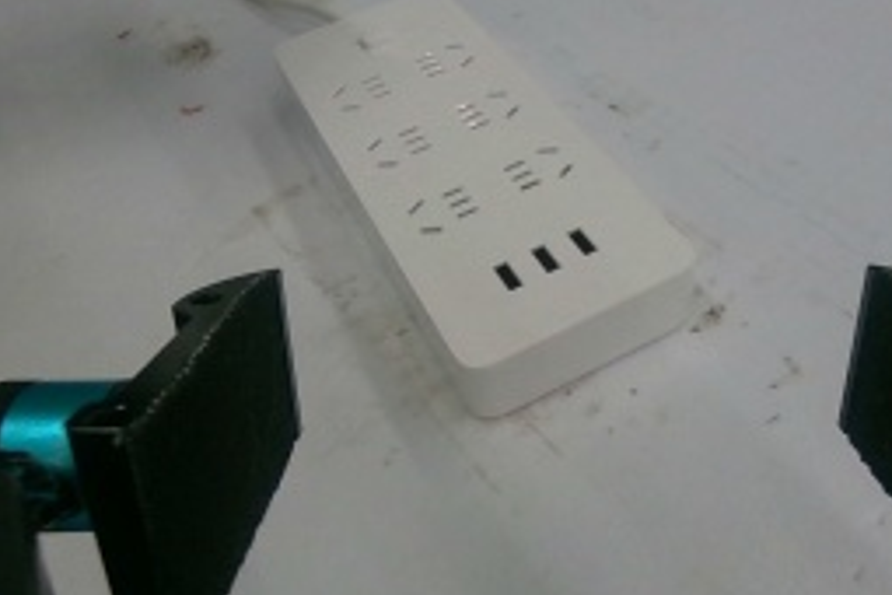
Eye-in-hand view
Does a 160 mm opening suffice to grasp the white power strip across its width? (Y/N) Y
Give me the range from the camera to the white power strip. 250 mm
